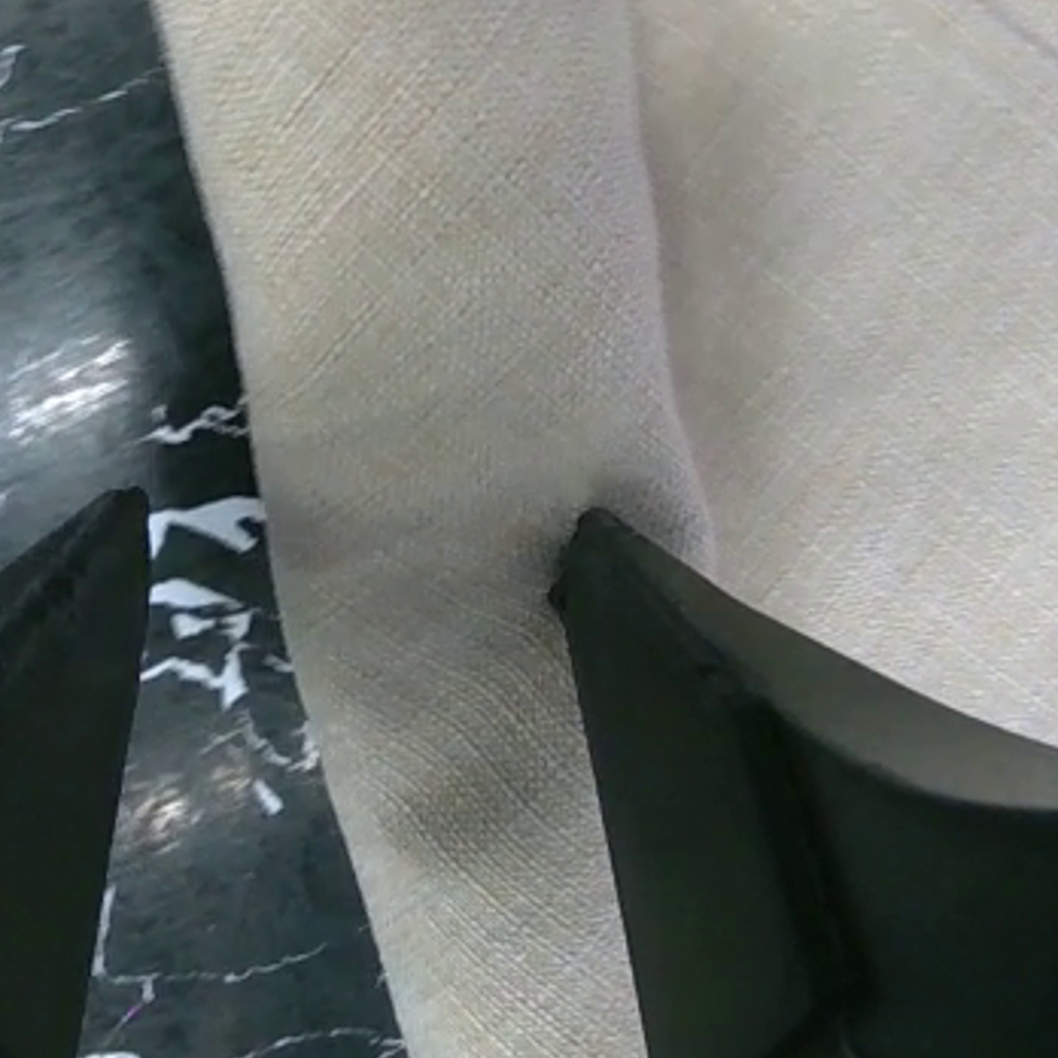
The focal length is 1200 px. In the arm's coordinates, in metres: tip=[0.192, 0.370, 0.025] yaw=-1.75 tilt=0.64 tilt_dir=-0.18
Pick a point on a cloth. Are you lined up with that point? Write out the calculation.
Cloth: pixel (816, 110)
Going straight down, the gripper lands at: (344, 536)
Gap right in the image ≈ 0.061 m
Gap up in the image ≈ 0.052 m
Image right, in the arm's axes = (cos(yaw), sin(yaw)) = (cos(-1.75), sin(-1.75)) = (-0.178, -0.984)
Image up, in the arm's axes = (-sin(yaw), cos(yaw)) = (0.984, -0.178)
Move = gap right · image right + gap up · image up = 0.061 · (-0.178, -0.984) + 0.052 · (0.984, -0.178) = (0.040, -0.069) m
Target = tip + move = (0.192, 0.370) + (0.040, -0.069) = (0.232, 0.301) m
Distance to move = √(0.040² + (-0.069)²) = 0.080 m
Lined up (within 0.02 m)? 0.080 ≥ 0.02, so no
